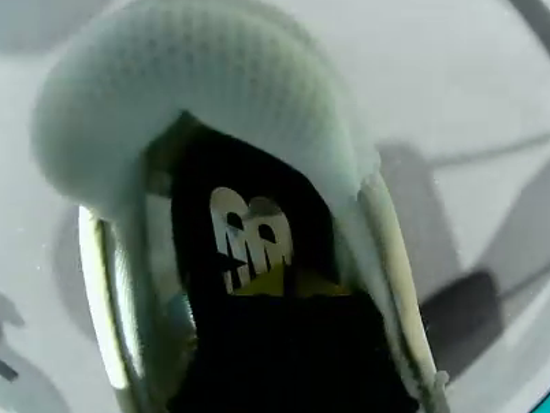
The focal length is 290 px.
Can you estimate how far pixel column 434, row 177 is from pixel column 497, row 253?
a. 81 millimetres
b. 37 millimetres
a.

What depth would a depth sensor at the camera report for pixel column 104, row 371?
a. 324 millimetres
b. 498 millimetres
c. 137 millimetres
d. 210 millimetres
c.

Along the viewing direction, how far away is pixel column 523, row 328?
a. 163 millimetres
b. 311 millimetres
a.

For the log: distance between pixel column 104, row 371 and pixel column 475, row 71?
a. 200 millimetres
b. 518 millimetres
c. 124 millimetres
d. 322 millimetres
d.

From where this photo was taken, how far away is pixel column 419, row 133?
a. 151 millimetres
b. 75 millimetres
a.

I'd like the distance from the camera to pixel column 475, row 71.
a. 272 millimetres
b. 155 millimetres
b.

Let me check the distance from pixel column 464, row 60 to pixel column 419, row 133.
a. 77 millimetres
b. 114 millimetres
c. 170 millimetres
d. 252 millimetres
a.

